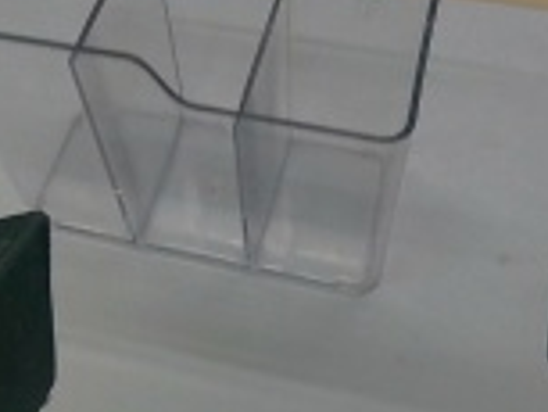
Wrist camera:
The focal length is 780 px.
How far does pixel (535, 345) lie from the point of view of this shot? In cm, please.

About 25 cm.

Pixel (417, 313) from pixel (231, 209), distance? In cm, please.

About 7 cm.

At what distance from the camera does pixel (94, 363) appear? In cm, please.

About 25 cm.

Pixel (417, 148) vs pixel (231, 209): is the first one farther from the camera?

Yes.

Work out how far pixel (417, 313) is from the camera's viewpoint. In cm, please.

About 26 cm.

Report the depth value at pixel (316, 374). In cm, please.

About 25 cm.

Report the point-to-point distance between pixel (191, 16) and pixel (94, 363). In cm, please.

About 12 cm.

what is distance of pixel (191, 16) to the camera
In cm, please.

About 26 cm.

